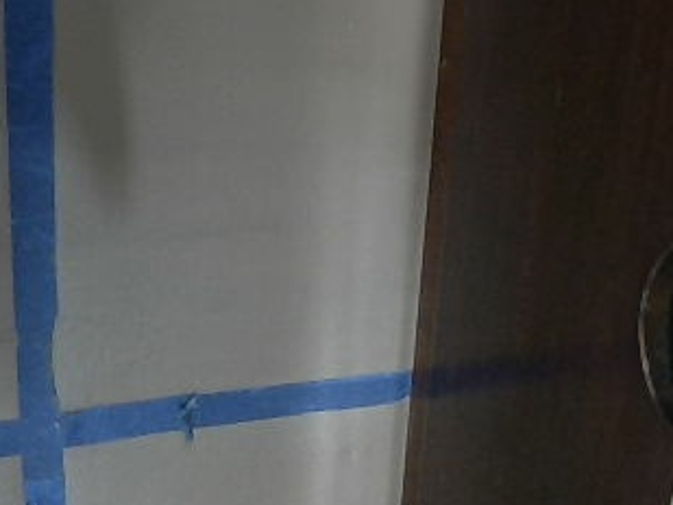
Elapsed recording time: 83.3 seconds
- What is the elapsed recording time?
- 83.3 seconds
- How far from the dark panel at (576, 155) is the point at (667, 358)?
- 47mm
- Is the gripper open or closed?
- The gripper can't be clearly seen in this photo, so there's no way to tell.
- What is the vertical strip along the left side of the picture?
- Blue tape
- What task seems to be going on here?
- No clear task is visible
- Is the gap between the camera and the point at (667, 358) smaller than 300mm? True or false?
- True
